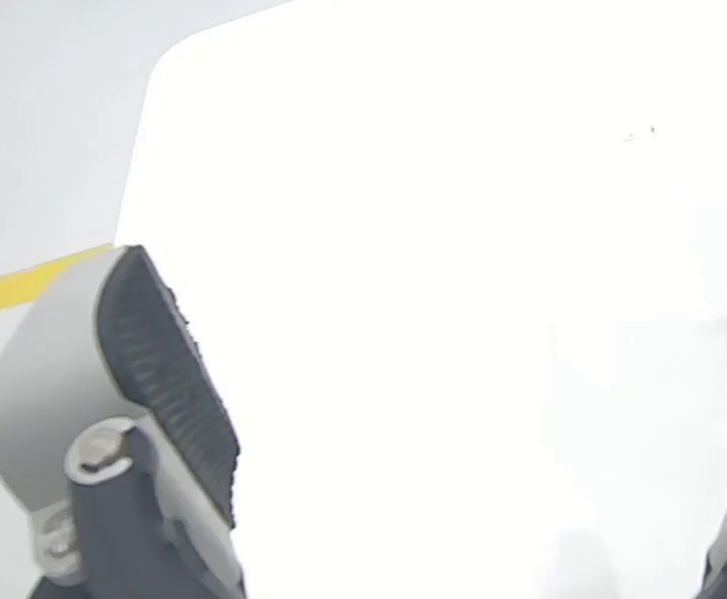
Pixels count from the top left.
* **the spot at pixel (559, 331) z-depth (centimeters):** 32.0
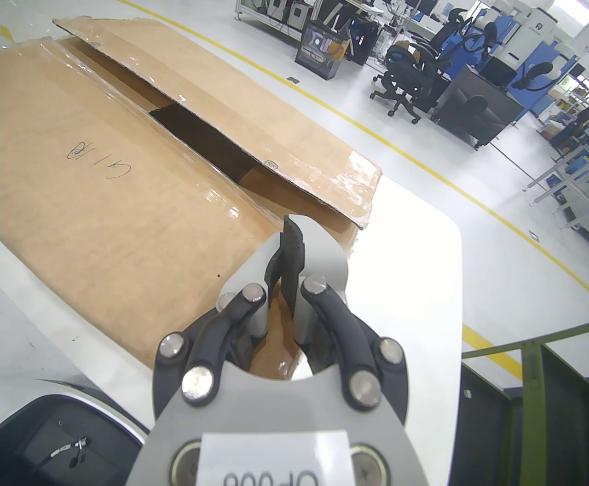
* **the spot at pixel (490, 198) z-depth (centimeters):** 211.0
